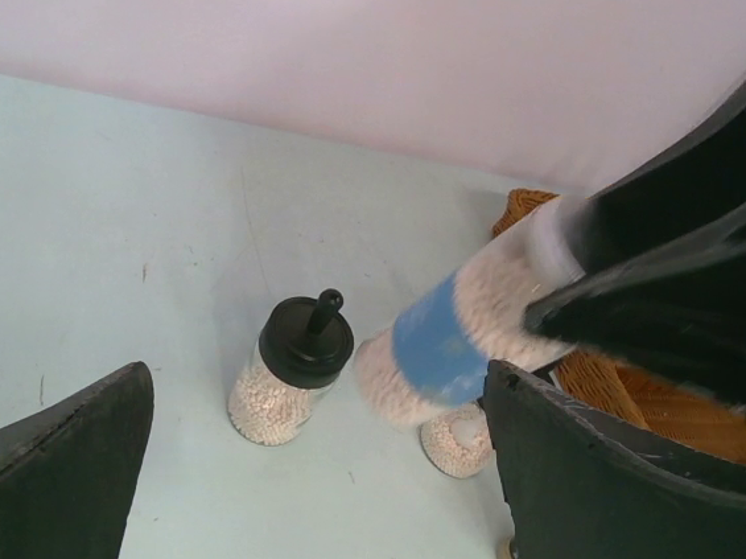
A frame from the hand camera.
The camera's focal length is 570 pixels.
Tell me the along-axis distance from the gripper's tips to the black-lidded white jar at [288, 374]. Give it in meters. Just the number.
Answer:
0.121
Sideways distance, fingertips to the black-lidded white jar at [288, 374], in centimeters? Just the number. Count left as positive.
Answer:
+2.1
